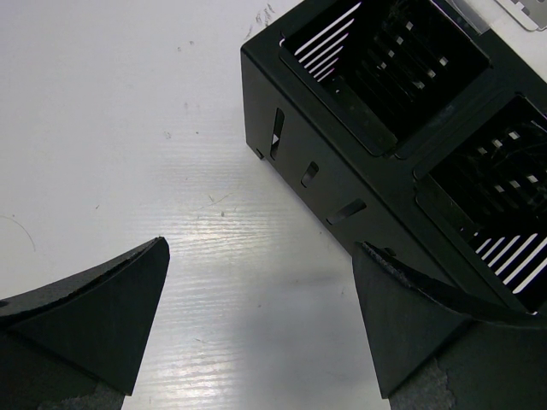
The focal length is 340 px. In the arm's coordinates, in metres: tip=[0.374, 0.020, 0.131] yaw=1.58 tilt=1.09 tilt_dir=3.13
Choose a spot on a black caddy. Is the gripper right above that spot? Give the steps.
Black caddy: pixel (342, 171)
Going straight down, the gripper lands at: (259, 260)
Offset right in the image ≈ 0.039 m
Offset up in the image ≈ 0.038 m
Image right, in the arm's axes = (cos(yaw), sin(yaw)) = (cos(1.58), sin(1.58)) = (-0.009, 1.000)
Image up, in the arm's axes = (-sin(yaw), cos(yaw)) = (-1.000, -0.009)
Move = offset right × image right + offset up × image up = 0.039 × (-0.009, 1.000) + 0.038 × (-1.000, -0.009) = (-0.038, 0.039) m
Target = tip + move = (0.374, 0.020) + (-0.038, 0.039) = (0.336, 0.059) m
Length of the move = √((-0.038)² + 0.039²) = 0.054 m
Lined up (within 0.02 m)? 0.054 ≥ 0.02, so no
